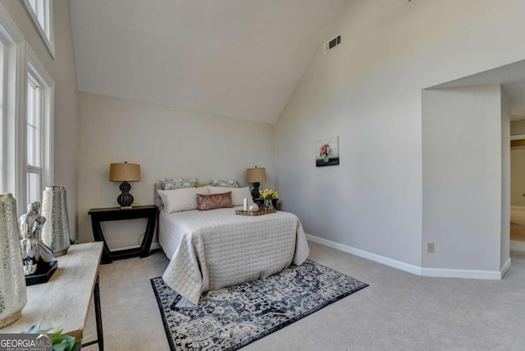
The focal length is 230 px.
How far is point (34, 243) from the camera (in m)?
1.066
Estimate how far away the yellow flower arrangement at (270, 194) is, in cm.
310.7
